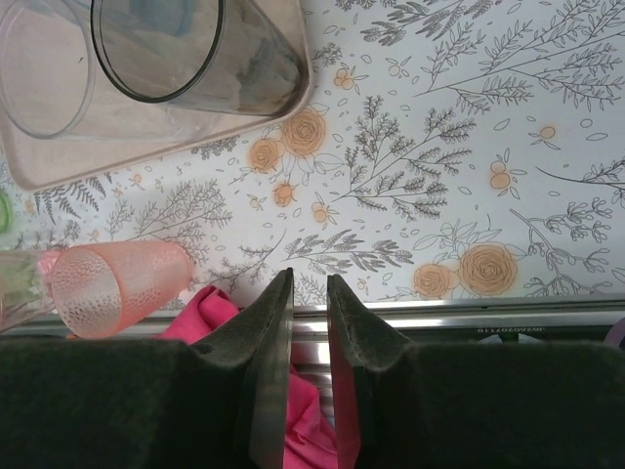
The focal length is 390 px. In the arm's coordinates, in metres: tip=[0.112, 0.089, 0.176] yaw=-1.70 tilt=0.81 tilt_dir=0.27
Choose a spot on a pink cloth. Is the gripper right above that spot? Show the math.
Pink cloth: pixel (311, 440)
Where the gripper would land: (392, 230)
Offset right in the image ≈ -0.053 m
Offset up in the image ≈ -0.171 m
Image right, in the arm's axes = (cos(yaw), sin(yaw)) = (cos(-1.70), sin(-1.70)) = (-0.129, -0.992)
Image up, in the arm's axes = (-sin(yaw), cos(yaw)) = (0.992, -0.129)
Move = offset right · image right + offset up · image up = -0.053 · (-0.129, -0.992) + (-0.171) · (0.992, -0.129) = (-0.163, 0.075) m
New position = tip + move = (0.112, 0.089) + (-0.163, 0.075) = (-0.051, 0.164) m
Distance to move = √((-0.163)² + 0.075²) = 0.179 m
Lined up (within 0.02 m)? 0.179 ≥ 0.02, so no
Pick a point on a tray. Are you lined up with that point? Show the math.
Tray: pixel (40, 165)
Where the gripper would land: (392, 230)
Offset right in the image ≈ -0.397 m
Offset up in the image ≈ 0.054 m
Image right, in the arm's axes = (cos(yaw), sin(yaw)) = (cos(-1.70), sin(-1.70)) = (-0.129, -0.992)
Image up, in the arm's axes = (-sin(yaw), cos(yaw)) = (0.992, -0.129)
Move = offset right · image right + offset up · image up = -0.397 · (-0.129, -0.992) + 0.054 · (0.992, -0.129) = (0.105, 0.387) m
New position = tip + move = (0.112, 0.089) + (0.105, 0.387) = (0.217, 0.476) m
Distance to move = √(0.105² + 0.387²) = 0.401 m
Lined up (within 0.02 m)? 0.401 ≥ 0.02, so no
